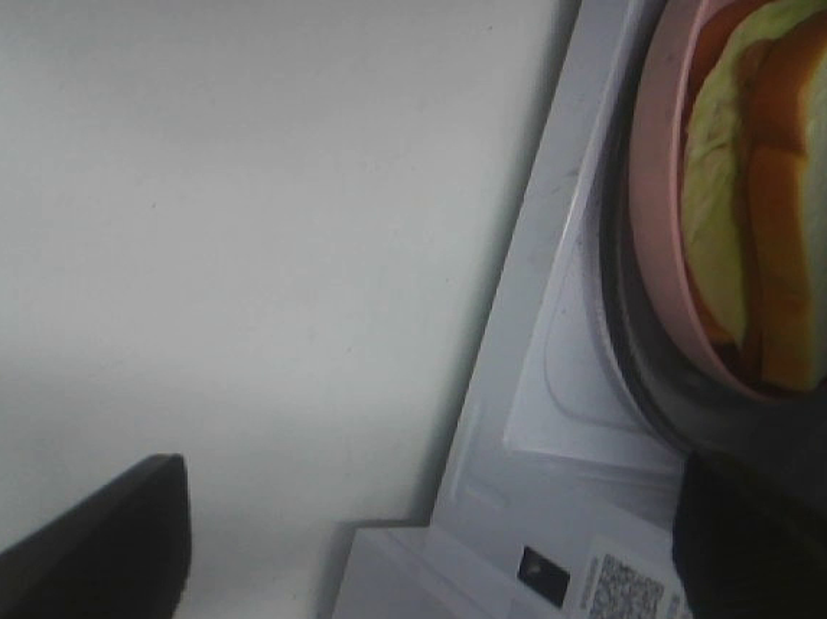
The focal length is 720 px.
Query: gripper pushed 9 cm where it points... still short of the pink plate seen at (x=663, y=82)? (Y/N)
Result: Y
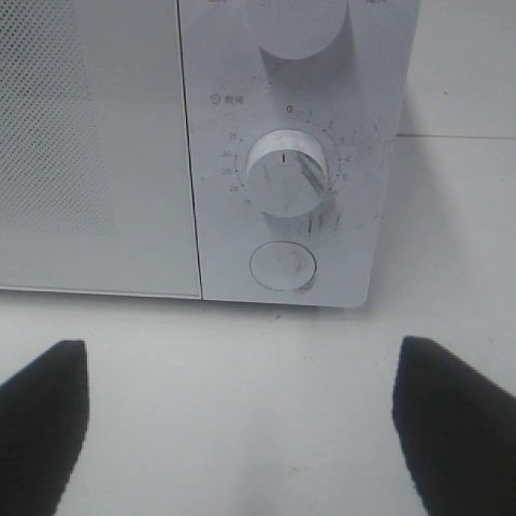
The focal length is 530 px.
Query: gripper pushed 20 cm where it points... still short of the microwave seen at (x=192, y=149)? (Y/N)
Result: N
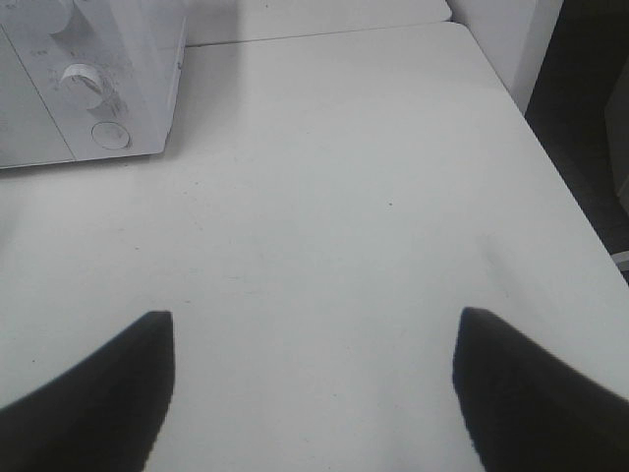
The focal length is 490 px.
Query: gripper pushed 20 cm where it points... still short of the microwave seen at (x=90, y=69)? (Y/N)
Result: Y
